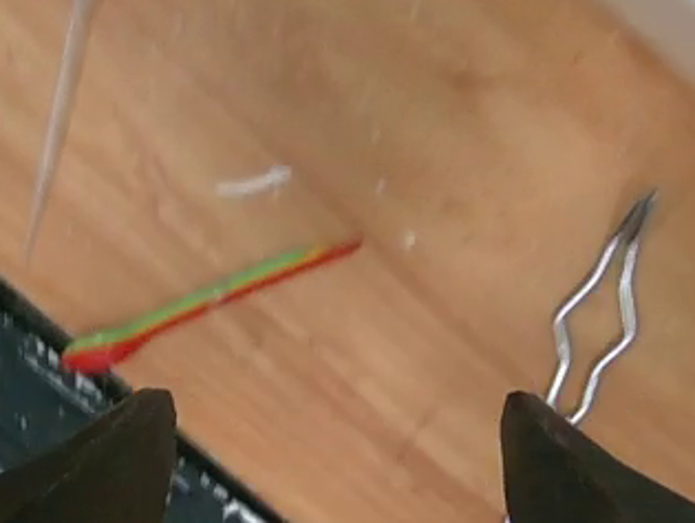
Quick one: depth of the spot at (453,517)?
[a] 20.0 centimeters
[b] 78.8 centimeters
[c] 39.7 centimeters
c
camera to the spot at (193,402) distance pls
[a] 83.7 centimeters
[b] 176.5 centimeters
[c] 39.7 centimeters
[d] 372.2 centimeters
c
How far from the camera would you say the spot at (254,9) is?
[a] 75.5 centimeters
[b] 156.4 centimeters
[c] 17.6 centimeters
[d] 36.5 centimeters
d
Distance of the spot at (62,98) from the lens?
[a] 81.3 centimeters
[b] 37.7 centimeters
b
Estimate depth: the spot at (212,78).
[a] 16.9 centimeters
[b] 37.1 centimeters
b
